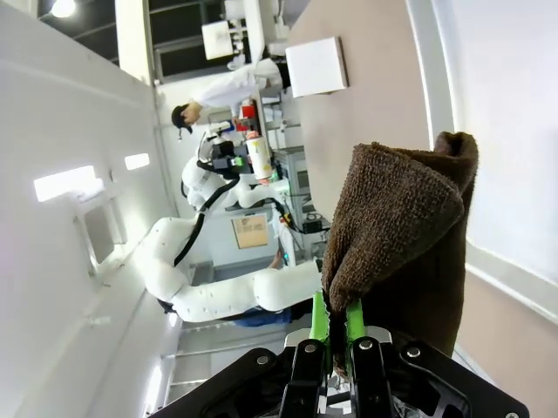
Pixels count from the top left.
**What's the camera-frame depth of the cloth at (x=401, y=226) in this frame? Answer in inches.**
Roughly 4.1 inches from the viewpoint.

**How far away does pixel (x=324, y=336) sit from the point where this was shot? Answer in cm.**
That's 10.3 centimetres.

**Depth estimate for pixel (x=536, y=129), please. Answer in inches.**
Close to 7.2 inches.

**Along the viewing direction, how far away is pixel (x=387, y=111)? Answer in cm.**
About 43.8 centimetres.

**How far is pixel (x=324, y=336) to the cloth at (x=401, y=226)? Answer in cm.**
The distance is about 4.6 centimetres.

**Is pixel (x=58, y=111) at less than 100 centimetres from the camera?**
No

